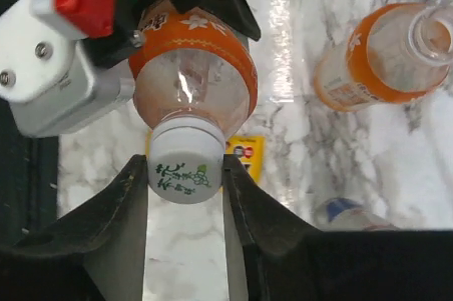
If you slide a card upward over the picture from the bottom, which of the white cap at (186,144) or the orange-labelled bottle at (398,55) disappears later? the orange-labelled bottle
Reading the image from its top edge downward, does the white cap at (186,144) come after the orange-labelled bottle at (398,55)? yes
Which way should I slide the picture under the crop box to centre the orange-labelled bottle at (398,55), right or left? left
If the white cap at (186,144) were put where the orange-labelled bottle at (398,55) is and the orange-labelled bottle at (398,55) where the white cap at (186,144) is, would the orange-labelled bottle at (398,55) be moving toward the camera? yes
